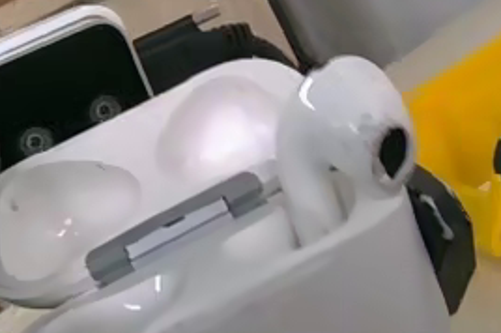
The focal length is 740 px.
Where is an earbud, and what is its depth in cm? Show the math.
Pixel: (344, 122)
Endpoints: (280, 177), (403, 102)
Size in pixels = √((403 - 280)² + (177 - 102)²) = 144 px
Actual size ≈ 1.8 cm
Distance from the camera = focal length × actual size / size in pixels = 740 × 1.8 / 144 = 9.2 cm
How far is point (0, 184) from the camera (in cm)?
11.7
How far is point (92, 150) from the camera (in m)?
0.120
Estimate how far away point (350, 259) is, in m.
0.084
